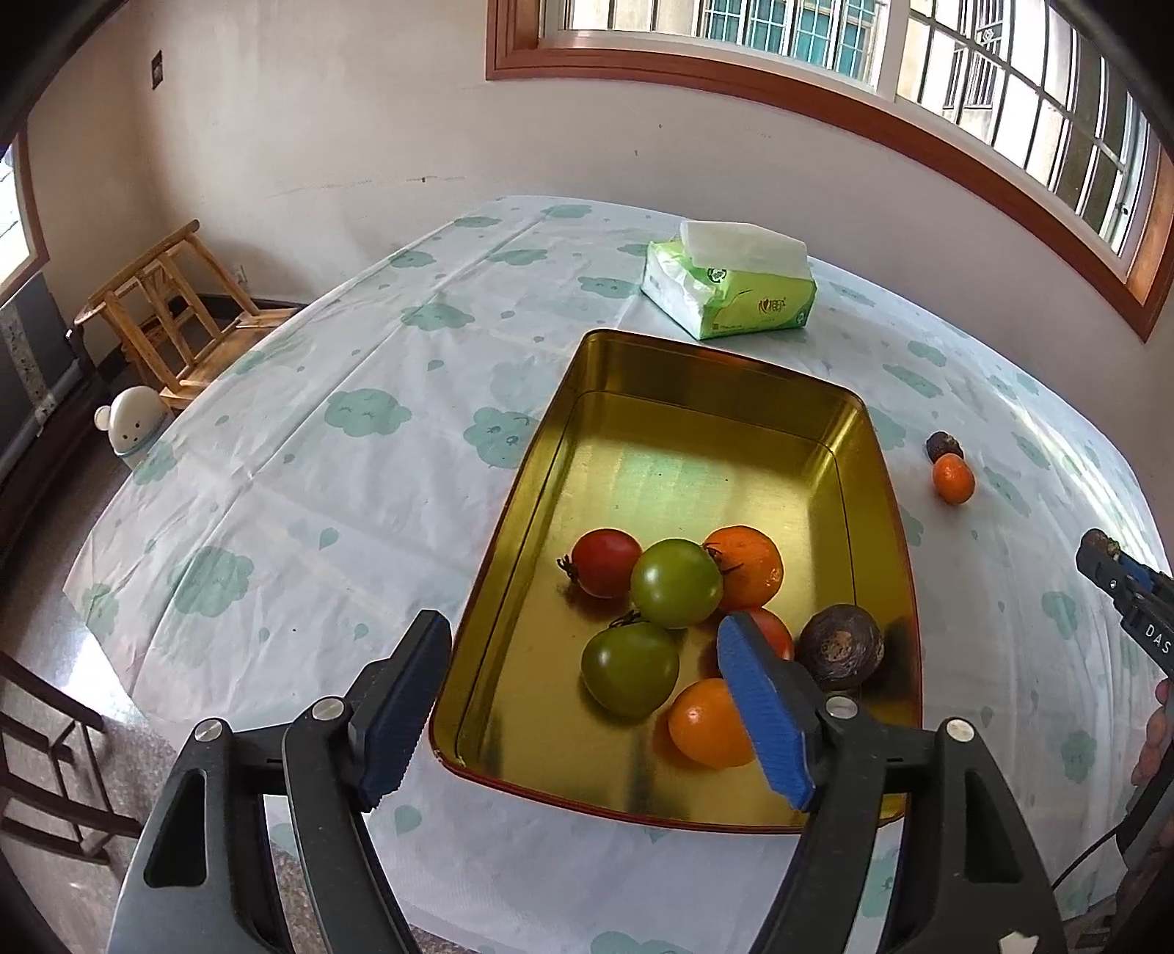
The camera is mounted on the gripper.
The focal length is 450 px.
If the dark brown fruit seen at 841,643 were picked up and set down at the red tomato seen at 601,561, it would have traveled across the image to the left.
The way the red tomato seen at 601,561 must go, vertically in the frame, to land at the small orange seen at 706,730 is down.
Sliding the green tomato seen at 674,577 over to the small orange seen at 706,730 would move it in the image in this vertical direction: down.
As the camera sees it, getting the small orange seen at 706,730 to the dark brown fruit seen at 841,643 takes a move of 67 millimetres to the right, 20 millimetres up and 23 millimetres forward.
